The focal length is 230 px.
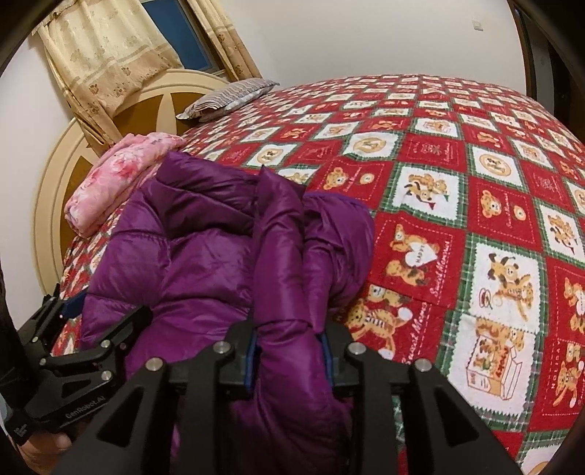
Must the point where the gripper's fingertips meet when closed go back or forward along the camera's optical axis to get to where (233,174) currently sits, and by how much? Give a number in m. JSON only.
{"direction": "forward", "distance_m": 0.023}

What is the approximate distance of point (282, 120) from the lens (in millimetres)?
542

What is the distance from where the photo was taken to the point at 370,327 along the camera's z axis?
13.7 centimetres

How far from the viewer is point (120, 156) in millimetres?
625

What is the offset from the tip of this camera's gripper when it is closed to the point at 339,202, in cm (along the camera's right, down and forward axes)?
(3.1, -6.5, 0.1)

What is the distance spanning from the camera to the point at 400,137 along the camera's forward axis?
0.28 m

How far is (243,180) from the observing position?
15.1 centimetres

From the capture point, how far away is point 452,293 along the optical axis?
12.6 centimetres

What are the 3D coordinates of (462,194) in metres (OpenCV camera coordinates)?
(0.186, -0.058, 0.177)

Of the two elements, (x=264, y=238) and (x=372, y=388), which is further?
(x=264, y=238)

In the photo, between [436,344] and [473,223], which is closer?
[436,344]

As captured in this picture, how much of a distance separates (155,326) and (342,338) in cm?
11.8

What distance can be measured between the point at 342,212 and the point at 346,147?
23.7 cm

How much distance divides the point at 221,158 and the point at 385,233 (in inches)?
16.33

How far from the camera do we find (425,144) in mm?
249

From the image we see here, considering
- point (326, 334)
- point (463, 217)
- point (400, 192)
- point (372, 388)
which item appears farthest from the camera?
point (400, 192)

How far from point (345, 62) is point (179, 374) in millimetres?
2190

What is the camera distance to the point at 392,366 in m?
0.07

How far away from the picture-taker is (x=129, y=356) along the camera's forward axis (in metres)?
0.10

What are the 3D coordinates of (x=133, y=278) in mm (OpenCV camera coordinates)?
(-115, 22, 139)

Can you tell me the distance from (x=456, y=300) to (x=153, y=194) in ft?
0.83

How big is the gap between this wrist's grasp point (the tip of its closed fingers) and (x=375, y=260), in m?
0.09

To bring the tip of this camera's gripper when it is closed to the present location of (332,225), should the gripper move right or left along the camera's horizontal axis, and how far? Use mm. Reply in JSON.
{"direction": "right", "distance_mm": 24}

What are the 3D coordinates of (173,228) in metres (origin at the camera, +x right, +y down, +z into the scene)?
(-0.087, -0.016, 0.158)

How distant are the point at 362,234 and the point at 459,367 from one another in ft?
0.35

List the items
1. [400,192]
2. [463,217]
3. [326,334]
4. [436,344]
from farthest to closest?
[400,192]
[463,217]
[436,344]
[326,334]
